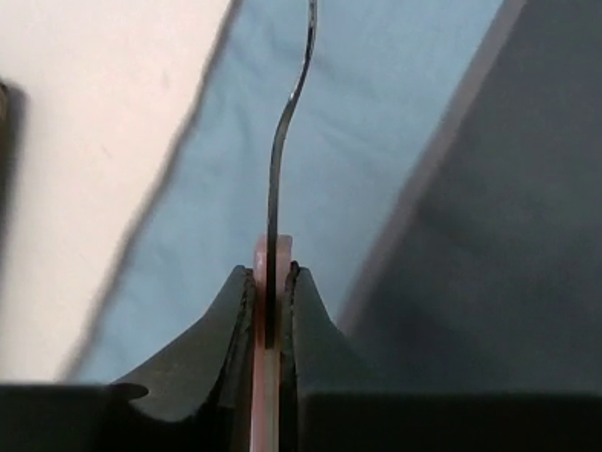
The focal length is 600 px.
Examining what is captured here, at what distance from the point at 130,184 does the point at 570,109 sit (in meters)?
0.213

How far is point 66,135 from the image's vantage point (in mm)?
329

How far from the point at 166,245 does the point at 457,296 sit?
0.146 metres

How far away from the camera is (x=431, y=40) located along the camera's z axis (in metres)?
0.252

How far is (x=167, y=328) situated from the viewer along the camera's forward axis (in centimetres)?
30.8

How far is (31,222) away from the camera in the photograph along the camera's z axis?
0.341 metres

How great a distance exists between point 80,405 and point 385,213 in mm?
233

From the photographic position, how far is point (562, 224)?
0.236 meters

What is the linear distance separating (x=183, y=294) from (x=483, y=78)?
175 mm

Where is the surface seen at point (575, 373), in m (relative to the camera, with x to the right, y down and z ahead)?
(0.108, 0.058, 0.236)

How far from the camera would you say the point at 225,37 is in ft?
0.951

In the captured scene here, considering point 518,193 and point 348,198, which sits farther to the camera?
point 348,198

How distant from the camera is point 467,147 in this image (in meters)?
0.249

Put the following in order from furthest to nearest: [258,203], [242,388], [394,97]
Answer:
[258,203] → [394,97] → [242,388]

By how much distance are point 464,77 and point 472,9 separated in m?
0.028

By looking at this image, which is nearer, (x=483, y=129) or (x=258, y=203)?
(x=483, y=129)

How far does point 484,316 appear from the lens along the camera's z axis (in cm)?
24.9

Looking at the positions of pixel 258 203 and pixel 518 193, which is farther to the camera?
pixel 258 203

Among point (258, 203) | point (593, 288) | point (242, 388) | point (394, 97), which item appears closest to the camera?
point (242, 388)

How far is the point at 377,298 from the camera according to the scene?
0.874 feet

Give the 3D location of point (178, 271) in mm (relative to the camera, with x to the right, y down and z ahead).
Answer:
(-62, 23, 304)

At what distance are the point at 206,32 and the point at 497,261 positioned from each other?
0.576 feet

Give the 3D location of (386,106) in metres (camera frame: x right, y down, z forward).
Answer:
(0.037, -0.052, 0.260)
